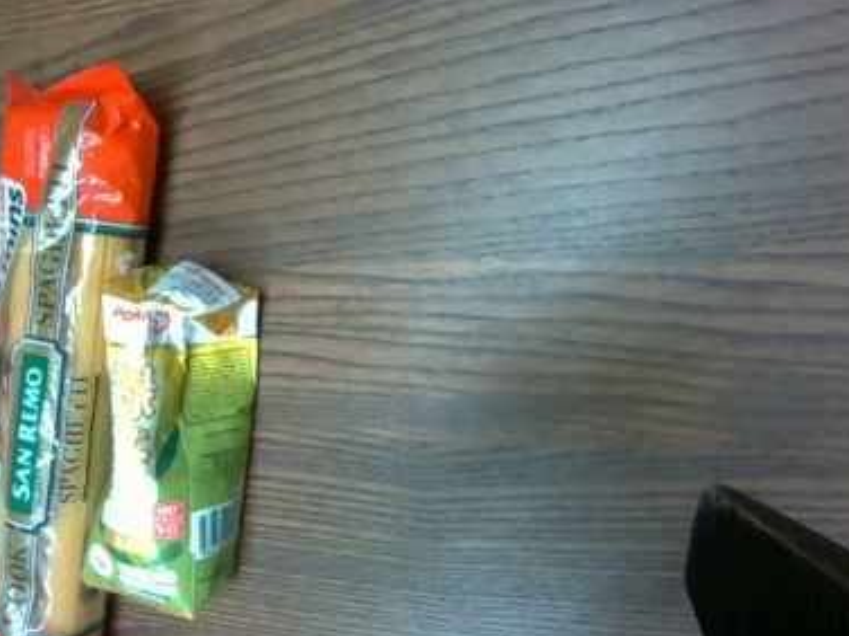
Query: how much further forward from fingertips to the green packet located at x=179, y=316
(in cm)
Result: 17.6cm
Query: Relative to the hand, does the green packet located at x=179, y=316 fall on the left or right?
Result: Left
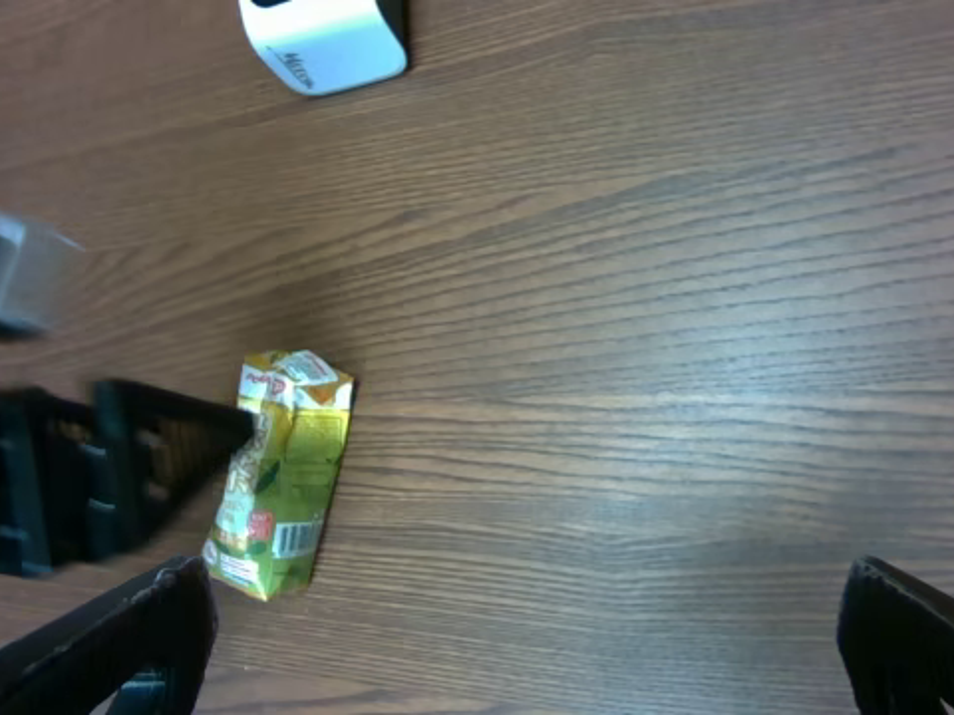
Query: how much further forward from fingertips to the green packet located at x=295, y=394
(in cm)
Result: 25.1cm
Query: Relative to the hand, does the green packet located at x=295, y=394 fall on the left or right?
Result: Left
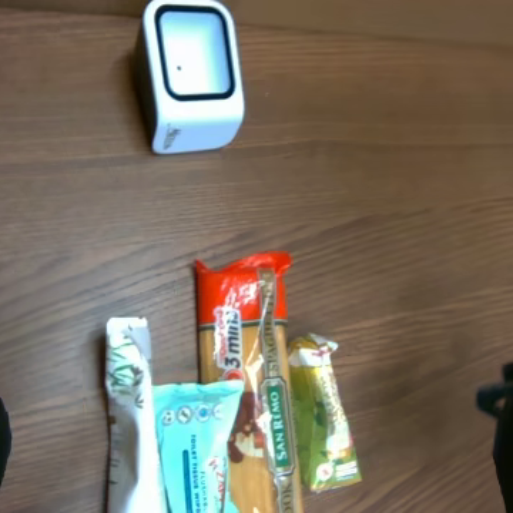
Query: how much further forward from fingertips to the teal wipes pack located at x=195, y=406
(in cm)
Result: 21.8cm
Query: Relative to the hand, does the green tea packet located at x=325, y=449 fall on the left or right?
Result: Right
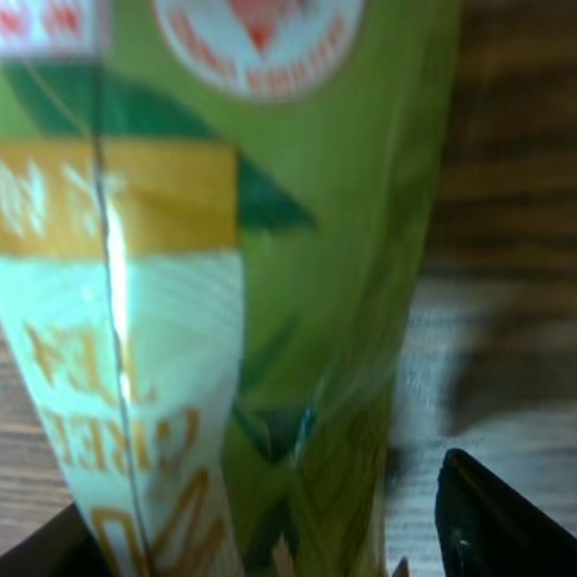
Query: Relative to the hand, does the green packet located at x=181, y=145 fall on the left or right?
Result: Left
